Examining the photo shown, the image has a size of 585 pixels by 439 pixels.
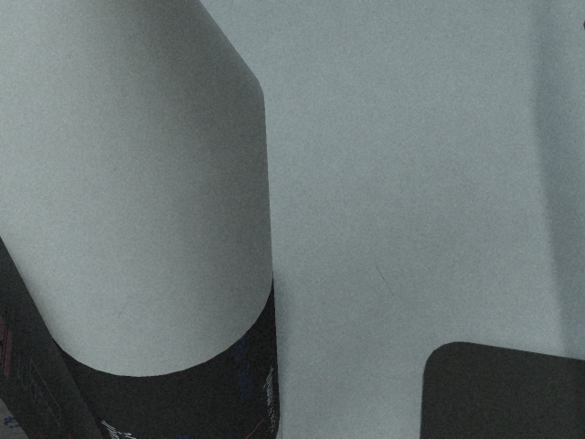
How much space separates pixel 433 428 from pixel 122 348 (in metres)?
0.21

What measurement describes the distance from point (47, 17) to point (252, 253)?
0.09 meters

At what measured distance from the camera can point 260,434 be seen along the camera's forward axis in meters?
0.28

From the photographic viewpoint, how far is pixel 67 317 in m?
0.19

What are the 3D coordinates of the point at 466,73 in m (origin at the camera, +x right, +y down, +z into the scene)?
(0.173, -0.145, 0.614)

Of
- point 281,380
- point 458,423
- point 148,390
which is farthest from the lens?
point 281,380

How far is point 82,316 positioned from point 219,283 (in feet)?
0.14

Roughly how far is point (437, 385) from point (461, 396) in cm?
1.5

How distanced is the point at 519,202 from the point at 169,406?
0.35 m

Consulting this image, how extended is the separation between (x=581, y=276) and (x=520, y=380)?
0.11m

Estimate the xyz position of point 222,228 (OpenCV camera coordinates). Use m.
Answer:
(-0.020, 0.002, 0.176)

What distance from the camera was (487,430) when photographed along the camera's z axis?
345 mm

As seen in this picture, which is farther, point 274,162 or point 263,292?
point 274,162

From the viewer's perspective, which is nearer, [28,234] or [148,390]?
[28,234]

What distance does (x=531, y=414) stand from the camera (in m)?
0.35

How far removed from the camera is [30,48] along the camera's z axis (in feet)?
0.46

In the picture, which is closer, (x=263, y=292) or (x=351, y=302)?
(x=263, y=292)

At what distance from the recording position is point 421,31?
0.67 metres

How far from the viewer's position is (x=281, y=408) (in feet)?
1.20

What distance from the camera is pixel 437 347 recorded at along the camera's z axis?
0.39 metres

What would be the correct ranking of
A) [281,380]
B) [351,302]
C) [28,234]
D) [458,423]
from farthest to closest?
[351,302]
[281,380]
[458,423]
[28,234]

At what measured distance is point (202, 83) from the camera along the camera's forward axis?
157mm

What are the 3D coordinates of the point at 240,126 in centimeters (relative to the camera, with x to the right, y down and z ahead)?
(-1.4, -2.5, 16.8)
